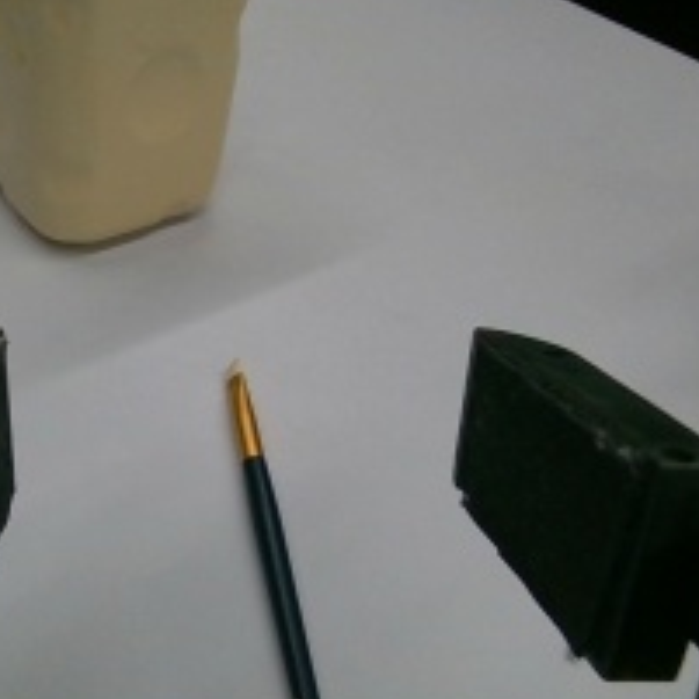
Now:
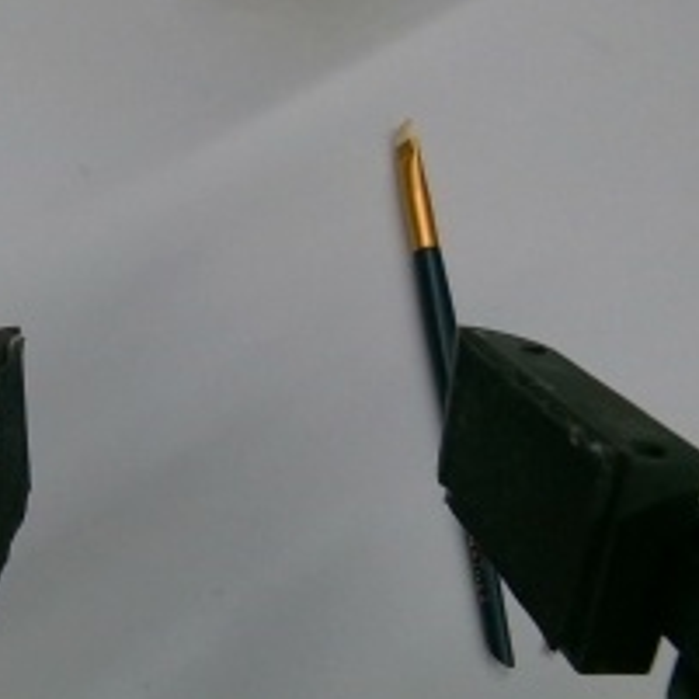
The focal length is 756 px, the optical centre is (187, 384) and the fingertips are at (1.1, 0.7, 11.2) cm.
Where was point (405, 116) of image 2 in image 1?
[234, 357]
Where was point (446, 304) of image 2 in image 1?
[271, 503]
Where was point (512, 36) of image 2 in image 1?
[325, 306]
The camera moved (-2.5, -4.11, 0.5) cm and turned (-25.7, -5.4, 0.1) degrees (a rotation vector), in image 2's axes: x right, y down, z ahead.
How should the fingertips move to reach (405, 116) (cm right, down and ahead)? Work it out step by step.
In image 1: (234, 357)
Lens distortion: small
Without the rotation = (234, 357) rotated by (25.7, 5.4, -0.1) degrees = (318, -17)
Parallax in y = -17 - 116 = -133 px
Pixels from centre = -17 - 384 = -401 px
Depth = (focal length * move down - pixels from centre * move ahead) / parallax = (756 * (-4.11) - (-401) * 0.5) / (-133) = (-3107.16 - (-200.5)) / (-133) = -2906.66 / (-133) = 21.9 cm
Right of the camera = (x - centre x) * depth / focal length = (405 - 187) * 21.9 / 756 = 6.3 cm
Down from the camera = (y - centre y) * depth / focal length = (116 - 384) * 21.9 / 756 = -7.8 cm
From the fingertips = (right, down, depth) - fingertips = (6.3, -7.8, 21.9) - (1.1, 0.7, 11.2) = (5.2, -8.5, 10.7) cm
Between the fingers? no
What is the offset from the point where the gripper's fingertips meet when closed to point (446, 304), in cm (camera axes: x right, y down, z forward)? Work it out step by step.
In image 1: (271, 503)
Lens distortion: small
Without the rotation = (271, 503) rotated by (25.7, 5.4, -0.1) degrees = (349, 155)
Parallax in y = 155 - 304 = -149 px
Pixels from centre = 155 - 384 = -229 px
Depth = (focal length * move down - pixels from centre * move ahead) / parallax = (756 * (-4.11) - (-229) * 0.5) / (-149) = (-3107.16 - (-114.5)) / (-149) = -2992.66 / (-149) = 20.1 cm
Right of the camera = (x - centre x) * depth / focal length = (446 - 187) * 20.1 / 756 = 6.9 cm
Down from the camera = (y - centre y) * depth / focal length = (304 - 384) * 20.1 / 756 = -2.1 cm
From the fingertips = (right, down, depth) - fingertips = (6.9, -2.1, 20.1) - (1.1, 0.7, 11.2) = (5.8, -2.8, 8.9) cm
Between the fingers? no
